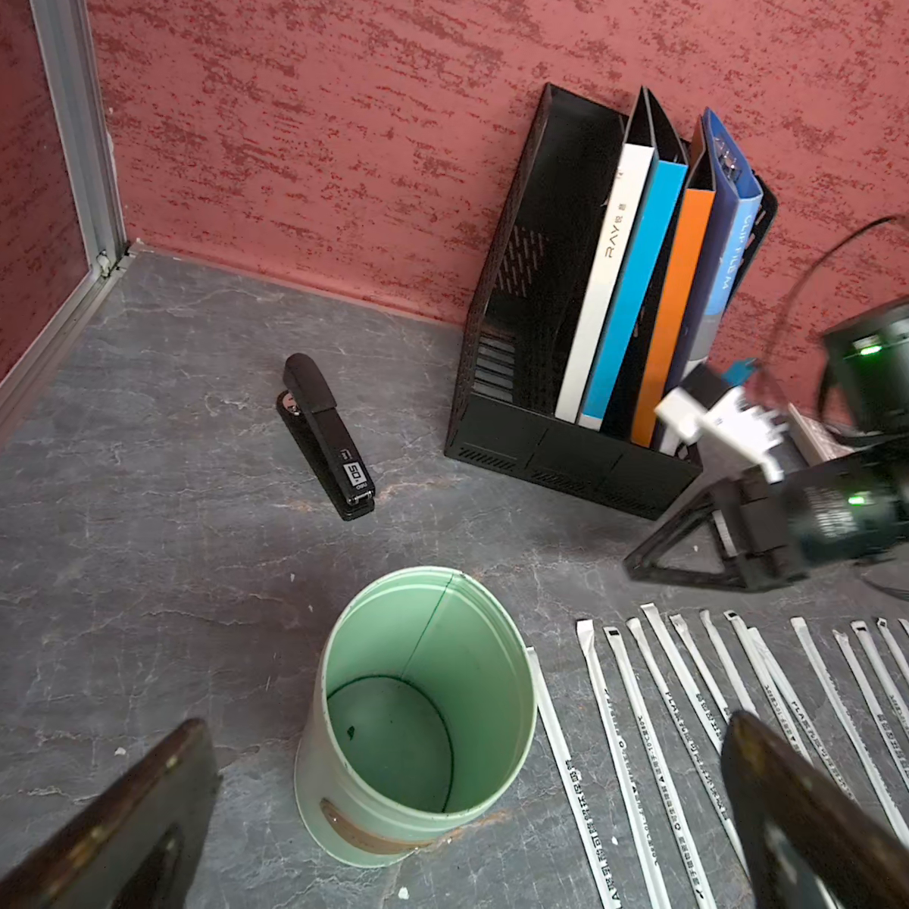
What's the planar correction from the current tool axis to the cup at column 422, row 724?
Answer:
Left by 3.1 cm; down by 23.2 cm
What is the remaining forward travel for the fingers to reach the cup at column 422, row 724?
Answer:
17.5 cm
